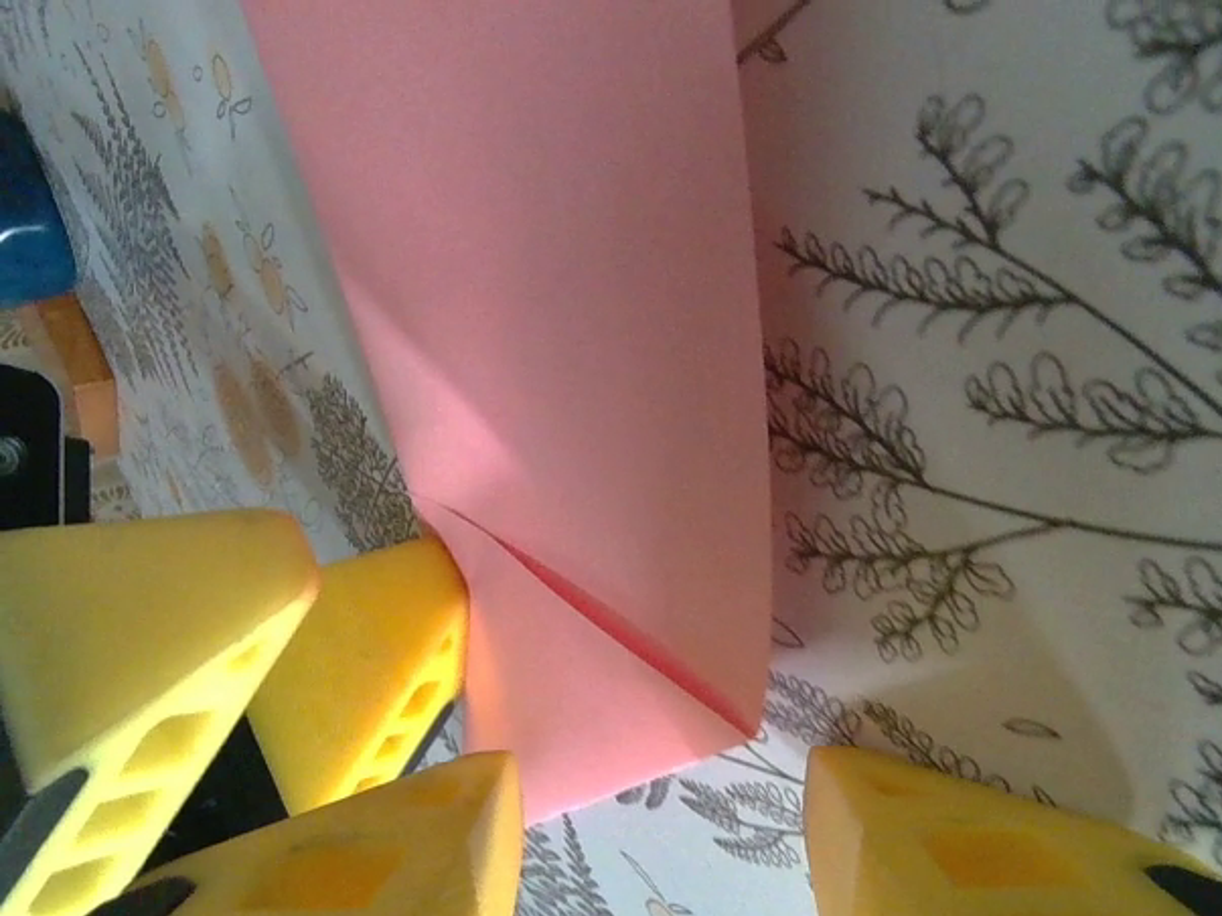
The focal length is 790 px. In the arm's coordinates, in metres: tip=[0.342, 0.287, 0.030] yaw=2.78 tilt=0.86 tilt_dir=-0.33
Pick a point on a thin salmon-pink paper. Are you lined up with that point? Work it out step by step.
Thin salmon-pink paper: at (523, 171)
Where the gripper would land if lowered vertically: (741, 732)
Gap right in the picture: about -0.034 m
Gap up in the picture: about 0.065 m
Picture right, in the arm's axes = (cos(yaw), sin(yaw)) = (cos(2.78), sin(2.78)) = (-0.935, 0.354)
Picture up, in the arm's axes = (-sin(yaw), cos(yaw)) = (-0.354, -0.935)
Move = gap right * picture right + gap up * picture up = -0.034 * (-0.935, 0.354) + 0.065 * (-0.354, -0.935) = (0.009, -0.073) m
Target = tip + move = (0.342, 0.287) + (0.009, -0.073) = (0.351, 0.214) m
Distance to move = sqrt(0.009^2 + (-0.073)^2) = 0.074 m
Lined up (within 0.02 m)? 0.074 >= 0.02, so no
